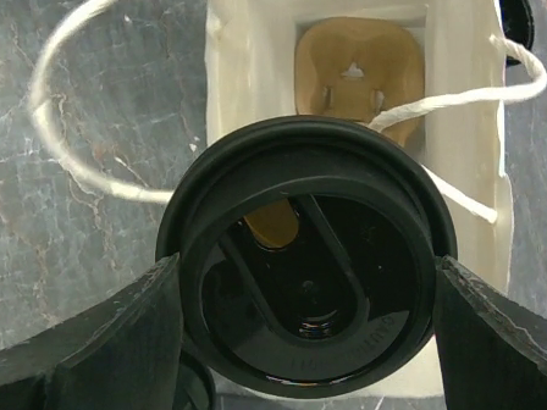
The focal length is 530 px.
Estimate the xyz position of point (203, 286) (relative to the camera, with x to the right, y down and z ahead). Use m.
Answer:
(-0.019, 0.022, 0.145)

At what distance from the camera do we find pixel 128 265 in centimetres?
42.4

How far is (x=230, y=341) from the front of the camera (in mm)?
150

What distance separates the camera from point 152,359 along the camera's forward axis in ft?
0.360

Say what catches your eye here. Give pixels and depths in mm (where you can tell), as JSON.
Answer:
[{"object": "white paper bag", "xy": [254, 62]}, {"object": "brown pulp cup carrier", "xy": [357, 62], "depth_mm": 323}]

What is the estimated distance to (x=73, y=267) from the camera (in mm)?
407

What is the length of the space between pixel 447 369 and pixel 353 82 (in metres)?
0.237

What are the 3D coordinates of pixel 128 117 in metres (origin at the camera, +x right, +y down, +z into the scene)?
(-0.112, -0.068, 0.424)

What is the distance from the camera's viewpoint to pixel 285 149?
0.466ft

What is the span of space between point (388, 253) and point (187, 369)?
9.05 inches

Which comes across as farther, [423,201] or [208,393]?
[208,393]

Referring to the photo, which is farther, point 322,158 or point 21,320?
point 21,320

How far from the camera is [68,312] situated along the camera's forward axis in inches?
15.98

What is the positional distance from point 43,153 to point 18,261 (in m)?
0.080

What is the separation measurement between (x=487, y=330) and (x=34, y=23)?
15.78 inches

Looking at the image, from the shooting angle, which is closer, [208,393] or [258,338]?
[258,338]

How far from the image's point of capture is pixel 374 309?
144 millimetres

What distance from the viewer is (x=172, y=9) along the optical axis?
1.439 ft
